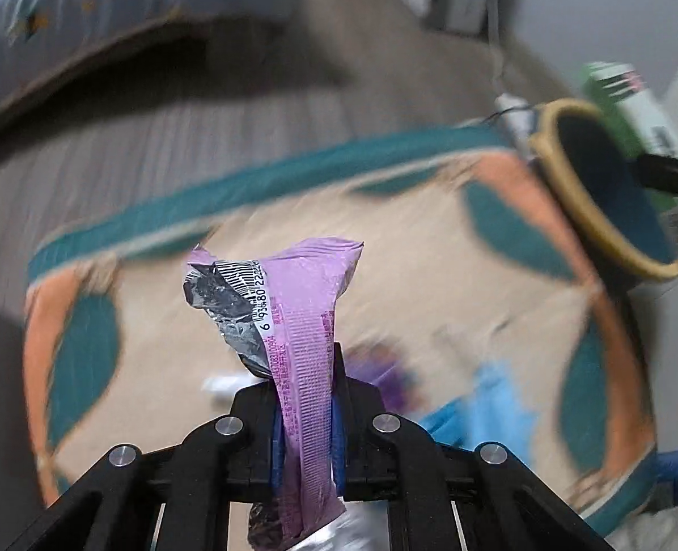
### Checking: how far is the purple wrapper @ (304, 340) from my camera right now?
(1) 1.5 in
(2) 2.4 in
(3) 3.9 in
3

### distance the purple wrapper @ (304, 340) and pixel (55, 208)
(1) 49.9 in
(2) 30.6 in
2

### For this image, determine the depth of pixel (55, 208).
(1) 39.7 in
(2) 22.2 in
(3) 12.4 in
2

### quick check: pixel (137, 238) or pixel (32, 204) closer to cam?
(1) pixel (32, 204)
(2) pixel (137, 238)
2

